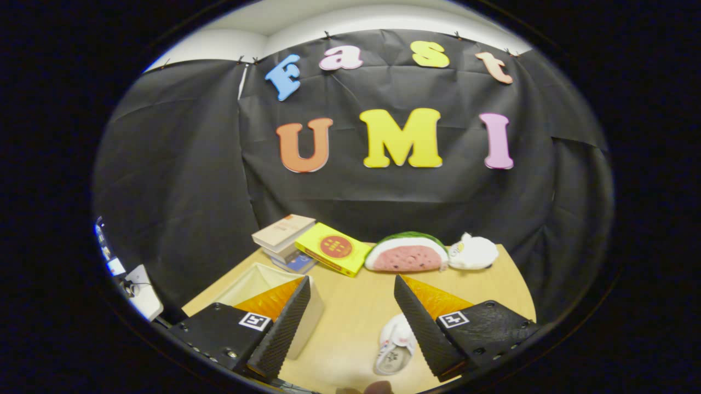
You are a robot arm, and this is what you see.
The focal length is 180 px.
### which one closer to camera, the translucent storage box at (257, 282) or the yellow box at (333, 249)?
The translucent storage box

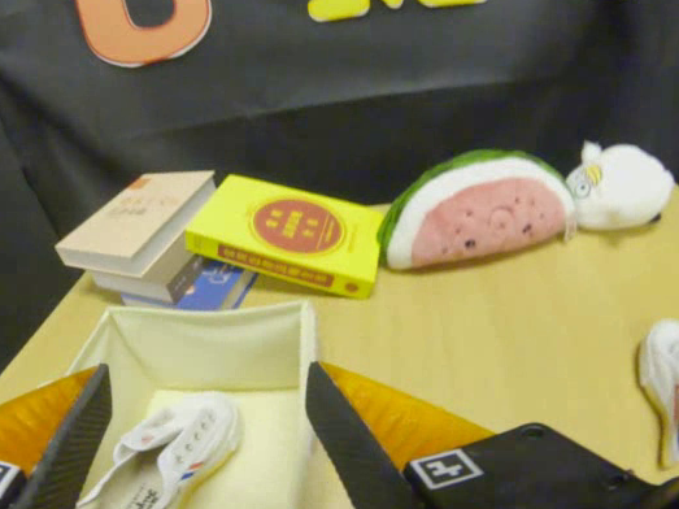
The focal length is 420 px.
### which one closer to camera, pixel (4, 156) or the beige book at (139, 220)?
The beige book at (139, 220)

